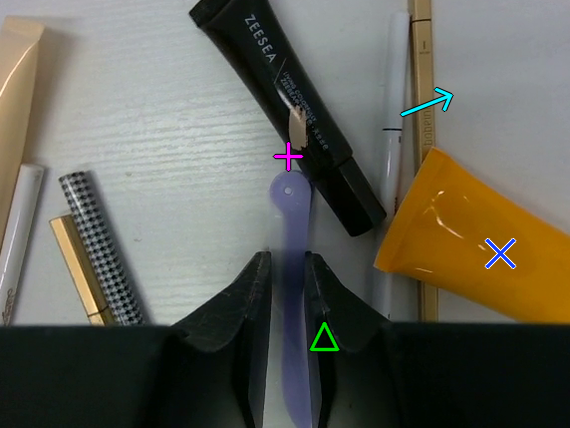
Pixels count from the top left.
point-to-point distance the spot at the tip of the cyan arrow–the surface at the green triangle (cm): 10.5
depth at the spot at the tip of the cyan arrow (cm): 13.7
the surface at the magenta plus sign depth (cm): 14.4
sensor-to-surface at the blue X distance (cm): 12.8
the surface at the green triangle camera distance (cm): 7.2
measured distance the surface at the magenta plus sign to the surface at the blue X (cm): 7.9
